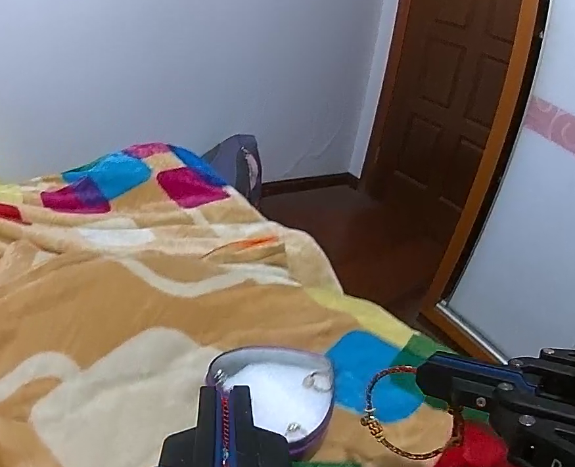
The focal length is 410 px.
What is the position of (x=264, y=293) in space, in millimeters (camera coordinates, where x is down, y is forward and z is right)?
(64, 423, -24)

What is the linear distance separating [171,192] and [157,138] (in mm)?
885

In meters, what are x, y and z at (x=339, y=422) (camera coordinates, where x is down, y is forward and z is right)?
(0.145, 0.292, 0.045)

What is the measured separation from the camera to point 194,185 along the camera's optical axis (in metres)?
0.742

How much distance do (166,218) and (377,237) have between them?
4.566 feet

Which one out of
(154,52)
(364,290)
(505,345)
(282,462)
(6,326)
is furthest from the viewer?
(364,290)

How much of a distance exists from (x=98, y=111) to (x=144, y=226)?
87.5 centimetres

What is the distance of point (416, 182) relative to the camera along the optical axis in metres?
2.032

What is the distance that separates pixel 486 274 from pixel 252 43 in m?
1.247

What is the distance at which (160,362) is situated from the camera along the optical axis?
0.312 meters

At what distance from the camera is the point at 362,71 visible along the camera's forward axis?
6.721ft

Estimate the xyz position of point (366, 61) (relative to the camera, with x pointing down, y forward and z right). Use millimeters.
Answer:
(-940, 2036, 447)

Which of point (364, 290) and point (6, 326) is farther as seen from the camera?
point (364, 290)

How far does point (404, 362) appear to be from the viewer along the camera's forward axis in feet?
1.195

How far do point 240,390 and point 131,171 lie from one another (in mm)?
684

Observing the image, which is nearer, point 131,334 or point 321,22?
point 131,334

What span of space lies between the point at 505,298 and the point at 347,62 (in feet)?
4.542

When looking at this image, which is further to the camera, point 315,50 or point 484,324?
point 315,50

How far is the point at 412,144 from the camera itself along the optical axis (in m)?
2.006

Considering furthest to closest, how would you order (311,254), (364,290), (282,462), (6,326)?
1. (364,290)
2. (311,254)
3. (6,326)
4. (282,462)

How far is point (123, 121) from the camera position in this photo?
1366 mm

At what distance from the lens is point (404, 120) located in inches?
79.28

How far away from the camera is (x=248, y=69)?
5.285 feet
